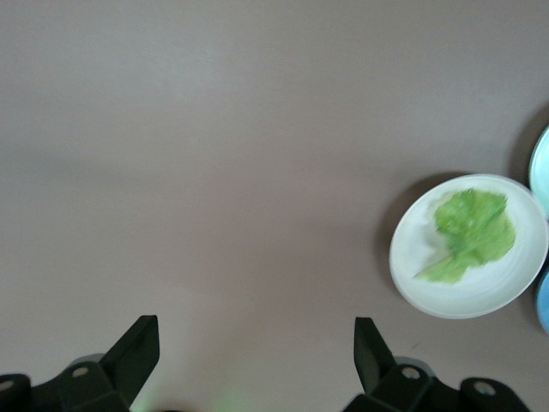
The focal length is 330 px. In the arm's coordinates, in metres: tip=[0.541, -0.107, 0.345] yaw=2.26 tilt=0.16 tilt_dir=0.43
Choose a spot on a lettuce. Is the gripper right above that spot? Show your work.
Lettuce: pixel (475, 227)
Where the gripper would land: (279, 194)
Error right in the image ≈ 0.287 m
Error up in the image ≈ -0.048 m
Image right, in the arm's axes = (cos(yaw), sin(yaw)) = (cos(2.26), sin(2.26)) = (-0.636, 0.772)
Image up, in the arm's axes = (-sin(yaw), cos(yaw)) = (-0.772, -0.636)
Move = error right × image right + error up × image up = 0.287 × (-0.636, 0.772) + (-0.048) × (-0.772, -0.636) = (-0.145, 0.252) m
Target = tip + move = (0.541, -0.107) + (-0.145, 0.252) = (0.396, 0.145) m
Length of the move = √((-0.145)² + 0.252²) = 0.291 m
Lined up (within 0.02 m)? 0.291 ≥ 0.02, so no
